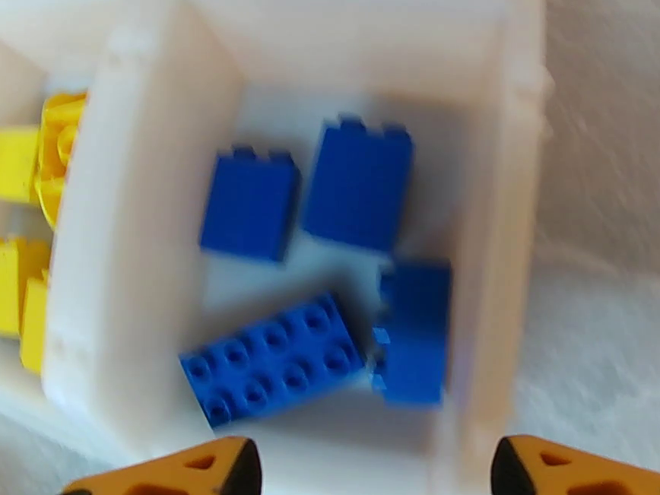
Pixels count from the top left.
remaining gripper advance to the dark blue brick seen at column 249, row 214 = 11 centimeters
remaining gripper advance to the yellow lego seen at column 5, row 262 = 9 centimeters
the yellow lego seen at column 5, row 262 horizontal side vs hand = Left
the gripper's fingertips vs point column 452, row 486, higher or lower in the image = Higher
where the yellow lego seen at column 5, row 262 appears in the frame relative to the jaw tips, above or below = Above
